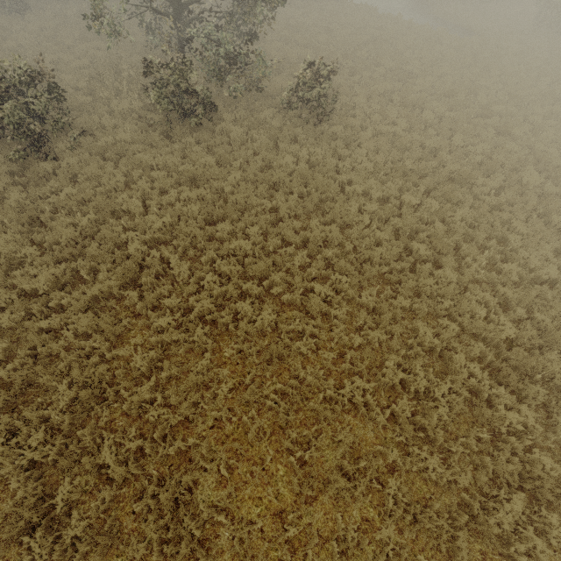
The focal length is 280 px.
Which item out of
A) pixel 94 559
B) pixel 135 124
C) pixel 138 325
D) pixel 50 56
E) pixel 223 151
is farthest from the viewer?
pixel 50 56

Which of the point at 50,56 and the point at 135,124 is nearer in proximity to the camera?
the point at 135,124

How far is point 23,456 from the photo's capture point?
560 centimetres

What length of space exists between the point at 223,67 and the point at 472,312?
14.0m

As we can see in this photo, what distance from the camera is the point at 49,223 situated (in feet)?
29.0

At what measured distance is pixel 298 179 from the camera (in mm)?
10555

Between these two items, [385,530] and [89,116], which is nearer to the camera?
[385,530]

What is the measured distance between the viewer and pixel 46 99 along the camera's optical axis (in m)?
9.94

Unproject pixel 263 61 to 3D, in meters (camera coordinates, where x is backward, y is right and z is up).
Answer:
(-12.88, -0.78, 10.04)

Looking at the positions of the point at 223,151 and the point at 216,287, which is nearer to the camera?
the point at 216,287

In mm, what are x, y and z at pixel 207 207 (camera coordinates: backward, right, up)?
(-9961, -2599, 2599)

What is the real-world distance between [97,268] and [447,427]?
32.3ft

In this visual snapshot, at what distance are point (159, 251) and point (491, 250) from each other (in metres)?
10.4

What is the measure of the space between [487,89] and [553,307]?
15343mm

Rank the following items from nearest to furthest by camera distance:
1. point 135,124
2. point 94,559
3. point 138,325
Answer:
1. point 94,559
2. point 138,325
3. point 135,124

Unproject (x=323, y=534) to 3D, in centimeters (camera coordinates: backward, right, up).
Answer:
(-522, 79, -472)

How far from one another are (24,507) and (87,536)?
1221 mm

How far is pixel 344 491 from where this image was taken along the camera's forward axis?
5234mm

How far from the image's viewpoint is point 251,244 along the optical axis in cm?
875

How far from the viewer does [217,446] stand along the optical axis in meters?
5.93

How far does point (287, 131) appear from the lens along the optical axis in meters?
12.0

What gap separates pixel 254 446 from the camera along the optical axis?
5.96 metres
